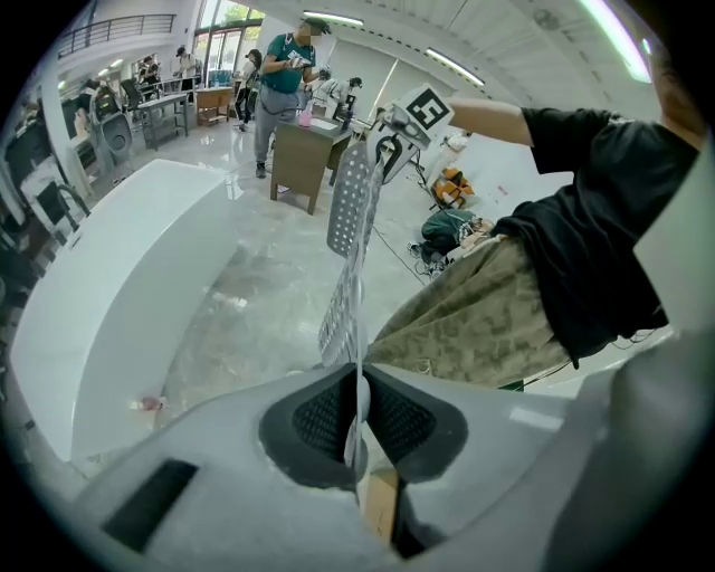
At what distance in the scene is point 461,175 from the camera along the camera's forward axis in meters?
2.73

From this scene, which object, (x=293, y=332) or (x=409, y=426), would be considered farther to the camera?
(x=293, y=332)

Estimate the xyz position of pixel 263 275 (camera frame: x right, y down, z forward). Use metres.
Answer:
(-0.638, -0.048, 1.059)

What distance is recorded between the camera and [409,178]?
3214mm

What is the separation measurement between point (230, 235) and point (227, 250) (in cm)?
10.9

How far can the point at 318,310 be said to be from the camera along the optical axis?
3.605 ft

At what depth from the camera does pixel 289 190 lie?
1.58m

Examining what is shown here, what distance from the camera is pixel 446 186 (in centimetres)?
272.9

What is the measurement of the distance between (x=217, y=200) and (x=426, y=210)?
2.80 metres

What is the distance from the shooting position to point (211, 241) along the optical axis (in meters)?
0.74

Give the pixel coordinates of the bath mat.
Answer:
[348, 223]

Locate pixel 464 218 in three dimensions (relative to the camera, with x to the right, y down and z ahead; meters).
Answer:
(1.111, -0.666, 1.516)

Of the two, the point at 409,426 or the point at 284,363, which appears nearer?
the point at 409,426

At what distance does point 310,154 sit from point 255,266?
0.92 m

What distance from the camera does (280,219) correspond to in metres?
1.35

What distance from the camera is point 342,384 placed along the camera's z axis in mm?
86

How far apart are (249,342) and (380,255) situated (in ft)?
4.24

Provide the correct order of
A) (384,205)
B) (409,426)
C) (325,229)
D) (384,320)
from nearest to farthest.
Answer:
(409,426), (384,320), (325,229), (384,205)
